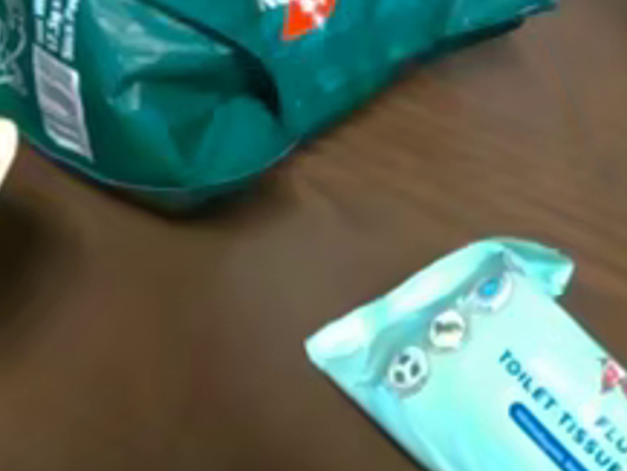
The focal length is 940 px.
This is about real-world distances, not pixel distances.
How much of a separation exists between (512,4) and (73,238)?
6.98 inches

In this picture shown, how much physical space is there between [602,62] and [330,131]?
0.515 ft

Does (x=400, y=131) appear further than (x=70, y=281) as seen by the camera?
Yes

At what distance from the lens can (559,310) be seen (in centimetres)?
24.3

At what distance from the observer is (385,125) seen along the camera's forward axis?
36.3 cm

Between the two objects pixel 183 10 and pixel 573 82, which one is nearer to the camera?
pixel 183 10

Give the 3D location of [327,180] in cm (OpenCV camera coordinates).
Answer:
(0.6, -2.0, 33.4)

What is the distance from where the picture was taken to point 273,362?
0.912ft

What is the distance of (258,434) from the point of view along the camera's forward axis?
261 mm

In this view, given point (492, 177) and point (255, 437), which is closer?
point (255, 437)

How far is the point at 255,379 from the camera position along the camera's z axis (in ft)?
0.90

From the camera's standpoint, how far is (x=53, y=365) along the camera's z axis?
0.860 feet

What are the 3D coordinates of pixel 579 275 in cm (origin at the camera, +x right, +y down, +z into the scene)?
(9.5, 1.4, 33.1)

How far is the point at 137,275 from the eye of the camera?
11.35 inches

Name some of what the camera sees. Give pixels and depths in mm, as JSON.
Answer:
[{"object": "pale blue wipes pack", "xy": [567, 457], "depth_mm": 227}]

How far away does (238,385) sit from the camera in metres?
0.27

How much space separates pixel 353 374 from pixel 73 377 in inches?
3.02

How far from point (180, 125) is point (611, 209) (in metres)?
0.18
